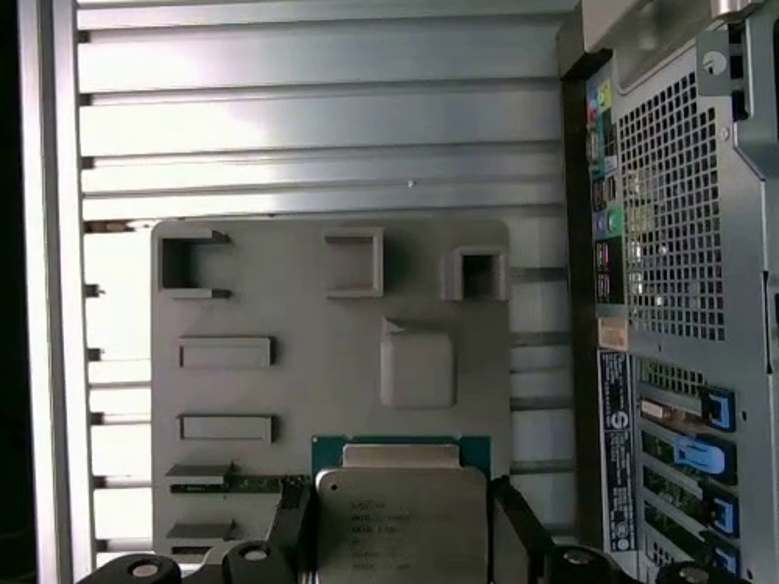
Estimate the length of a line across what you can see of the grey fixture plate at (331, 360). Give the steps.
Physical size ≈ 21.8 cm
Edges: (151, 391), (508, 388)
Size in pixels = sqrt((508 - 151)^2 + (391 - 388)^2) = 357 px
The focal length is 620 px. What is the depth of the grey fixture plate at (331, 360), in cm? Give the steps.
Depth = focal length * physical size / size in pixels = 620 * 21.8 / 357 = 37.9 cm
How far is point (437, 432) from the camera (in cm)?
37.6
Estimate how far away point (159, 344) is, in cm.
37.8
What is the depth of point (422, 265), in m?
0.377
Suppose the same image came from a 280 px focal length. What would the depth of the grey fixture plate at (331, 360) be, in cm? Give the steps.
Depth = focal length * physical size / size in pixels = 280 * 21.8 / 357 = 17.1 cm
